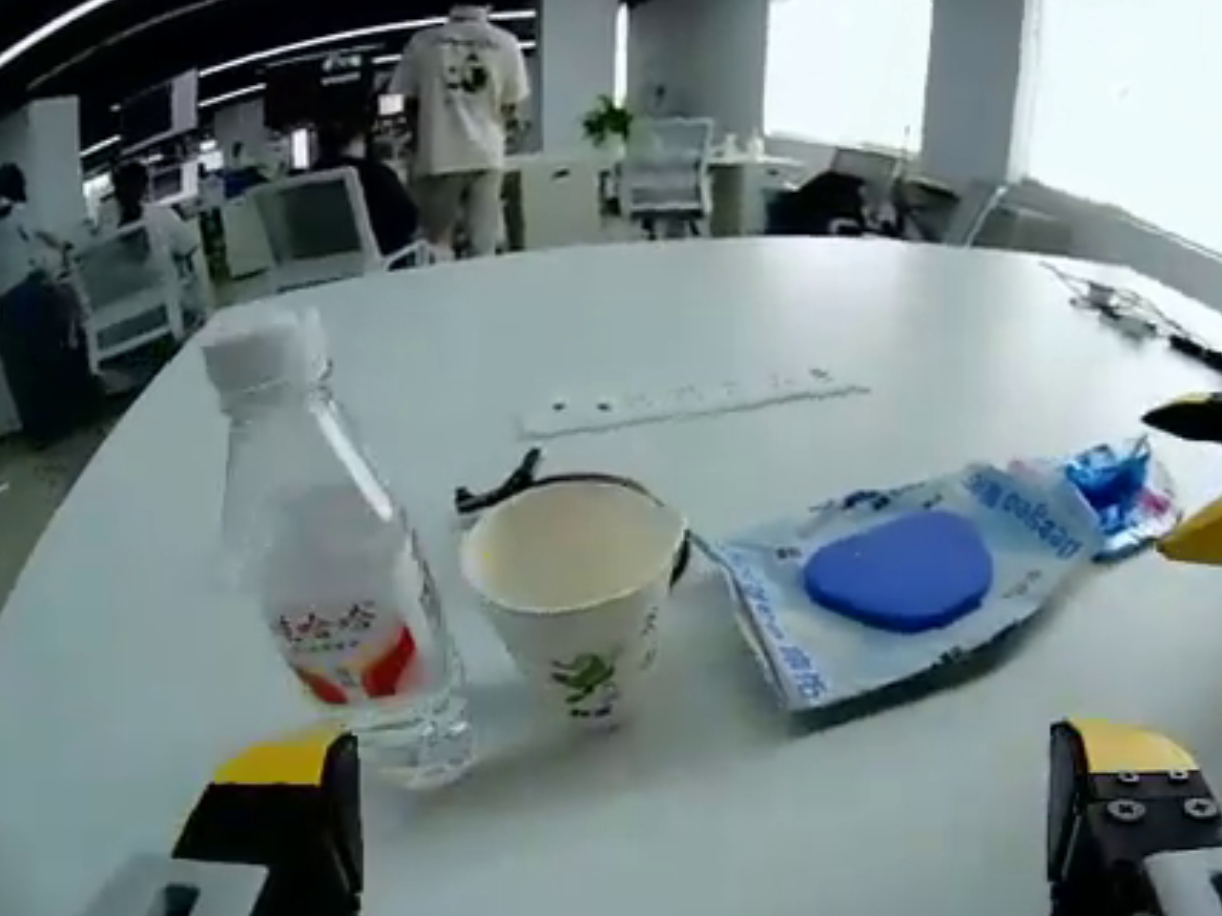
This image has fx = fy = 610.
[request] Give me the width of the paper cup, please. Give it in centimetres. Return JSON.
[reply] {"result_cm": 6.6}
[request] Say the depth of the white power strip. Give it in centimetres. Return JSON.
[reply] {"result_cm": 46.5}
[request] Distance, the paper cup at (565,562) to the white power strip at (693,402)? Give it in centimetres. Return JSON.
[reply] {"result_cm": 27.4}
